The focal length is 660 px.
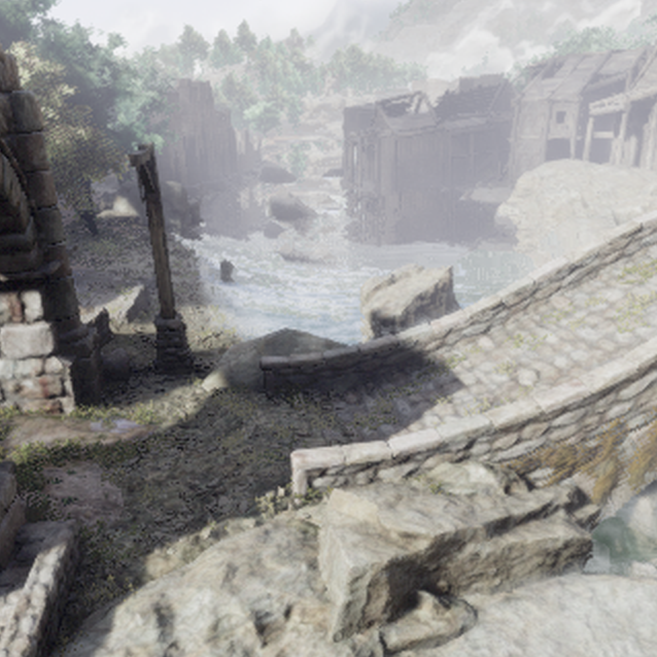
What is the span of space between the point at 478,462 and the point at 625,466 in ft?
7.48

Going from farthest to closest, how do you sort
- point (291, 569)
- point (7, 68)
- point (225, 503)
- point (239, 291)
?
1. point (239, 291)
2. point (7, 68)
3. point (225, 503)
4. point (291, 569)

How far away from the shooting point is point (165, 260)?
1368cm

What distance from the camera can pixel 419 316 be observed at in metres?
20.4

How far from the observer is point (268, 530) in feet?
27.9

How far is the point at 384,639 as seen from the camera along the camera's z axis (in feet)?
23.2

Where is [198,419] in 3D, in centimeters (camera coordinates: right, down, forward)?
(-246, 172, 1210)

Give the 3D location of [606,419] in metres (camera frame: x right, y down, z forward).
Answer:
(3.94, 1.33, 9.73)

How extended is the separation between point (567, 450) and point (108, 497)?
263 inches

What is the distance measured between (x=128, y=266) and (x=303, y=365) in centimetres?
1837

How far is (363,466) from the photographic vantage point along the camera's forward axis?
30.1 feet

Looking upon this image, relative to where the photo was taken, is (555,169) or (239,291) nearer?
(239,291)

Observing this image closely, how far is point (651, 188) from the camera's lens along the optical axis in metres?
30.1

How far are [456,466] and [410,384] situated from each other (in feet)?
10.1

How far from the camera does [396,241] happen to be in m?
44.9

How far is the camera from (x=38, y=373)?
11439mm

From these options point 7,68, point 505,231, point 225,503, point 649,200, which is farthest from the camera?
point 505,231

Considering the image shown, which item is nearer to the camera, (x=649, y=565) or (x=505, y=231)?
(x=649, y=565)

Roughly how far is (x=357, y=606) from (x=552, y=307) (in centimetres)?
796

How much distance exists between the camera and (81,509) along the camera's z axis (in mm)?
8868

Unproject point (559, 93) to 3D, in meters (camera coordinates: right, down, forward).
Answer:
(17.39, -17.74, 53.58)

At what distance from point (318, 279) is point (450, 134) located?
136ft

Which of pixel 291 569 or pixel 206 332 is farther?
pixel 206 332
